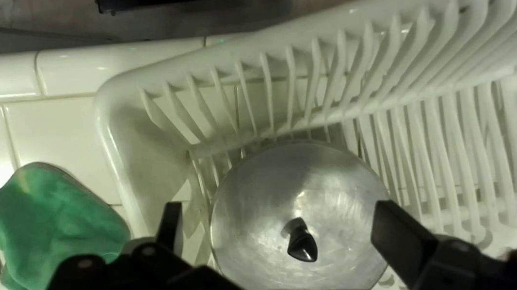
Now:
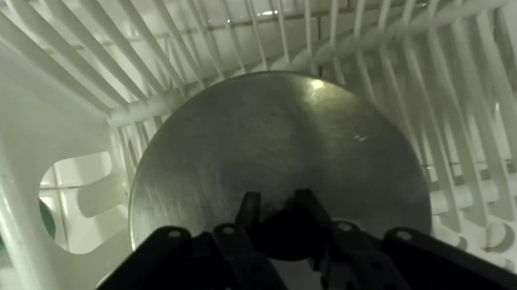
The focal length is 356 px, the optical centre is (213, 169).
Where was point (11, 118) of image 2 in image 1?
[146, 172]
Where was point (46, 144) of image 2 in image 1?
[162, 186]
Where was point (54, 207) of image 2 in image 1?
[129, 219]
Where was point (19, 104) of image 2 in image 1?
[148, 159]
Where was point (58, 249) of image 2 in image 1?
hidden
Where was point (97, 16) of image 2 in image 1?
[221, 99]
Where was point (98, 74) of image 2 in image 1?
[200, 129]
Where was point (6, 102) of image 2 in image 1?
[143, 160]
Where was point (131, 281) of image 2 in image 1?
on the gripper
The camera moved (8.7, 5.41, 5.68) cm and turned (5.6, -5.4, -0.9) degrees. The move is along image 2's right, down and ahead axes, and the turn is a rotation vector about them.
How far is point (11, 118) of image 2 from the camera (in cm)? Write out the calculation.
Match in image 1: (146, 172)
Lens distortion: small
With the camera's turn undone = (146, 172) rotated by (-5.6, 5.4, 0.9) degrees = (180, 206)
Disparity in x = 180 − 11 = 169 px
Pixels from centre = 180 − 213 = -33 px
Depth = (focal length × move right − pixels from centre × move ahead) / disparity = (356 × 8.7 − (-33) × 5.68) / 169 = (3097.2 − (-187.44)) / 169 = 3284.64 / 169 = 19.4 cm
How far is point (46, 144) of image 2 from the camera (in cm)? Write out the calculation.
Match in image 1: (162, 186)
Lens distortion: small
With the camera's turn undone = (162, 186) rotated by (-5.6, 5.4, 0.9) degrees = (195, 220)
Disparity in x = 195 − 46 = 149 px
Pixels from centre = 195 − 213 = -18 px
Depth = (focal length × move right − pixels from centre × move ahead) / disparity = (356 × 8.7 − (-18) × 5.68) / 149 = (3097.2 − (-102.24)) / 149 = 3199.44 / 149 = 21.5 cm
